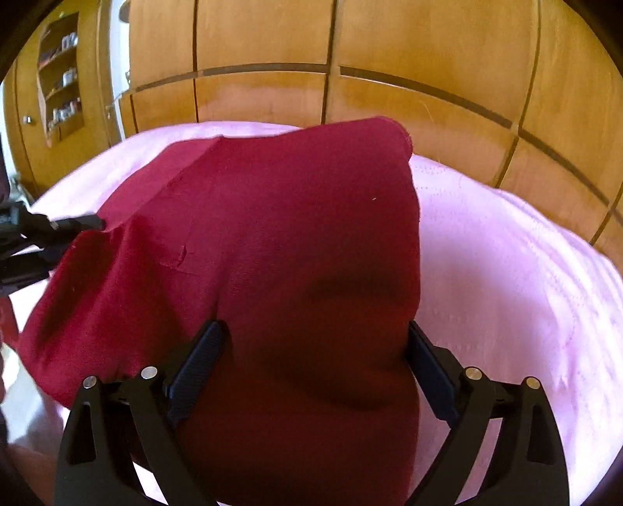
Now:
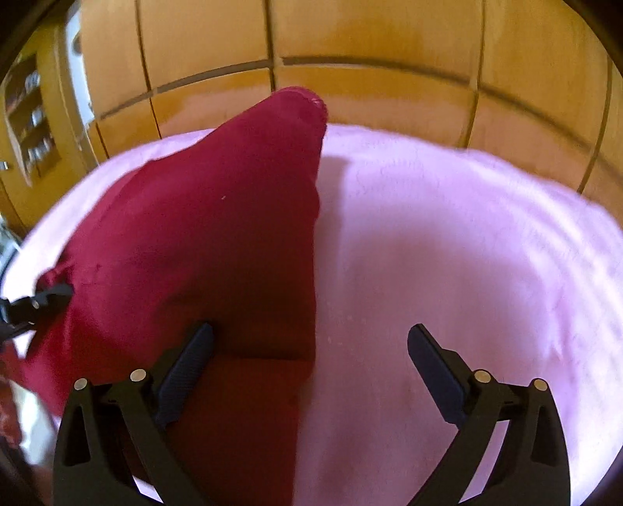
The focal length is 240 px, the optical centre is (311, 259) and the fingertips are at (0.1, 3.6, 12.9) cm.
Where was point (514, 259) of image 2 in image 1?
[539, 299]
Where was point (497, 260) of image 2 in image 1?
[526, 299]
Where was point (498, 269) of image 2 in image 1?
[527, 307]
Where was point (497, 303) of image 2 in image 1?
[525, 339]
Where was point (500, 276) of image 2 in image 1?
[529, 315]
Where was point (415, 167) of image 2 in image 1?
[459, 200]
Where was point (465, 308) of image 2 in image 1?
[501, 342]
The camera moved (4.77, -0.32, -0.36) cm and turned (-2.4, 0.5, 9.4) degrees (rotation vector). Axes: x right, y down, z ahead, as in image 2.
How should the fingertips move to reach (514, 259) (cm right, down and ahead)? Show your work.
Same point in image 1: (539, 299)
Lens distortion: too large to triangulate
Depth by eye ~ 16.6 cm
Right of the camera ~ 19.2 cm
Down from the camera ~ 0.0 cm
Offset = (right, down, depth) - fingertips = (19.2, 0.0, 16.6) - (0.1, 3.6, 12.9) = (19.1, -3.6, 3.7) cm
Is that point where the fingertips would close? no
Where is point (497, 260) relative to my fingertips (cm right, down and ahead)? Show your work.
Same point in image 1: (526, 299)
Lens distortion: too large to triangulate
Depth by eye ~ 17.0 cm
Right of the camera ~ 16.9 cm
Down from the camera ~ 0.1 cm
Offset = (right, down, depth) - fingertips = (16.9, 0.1, 17.0) - (0.1, 3.6, 12.9) = (16.8, -3.5, 4.1) cm
Is that point where the fingertips would close? no
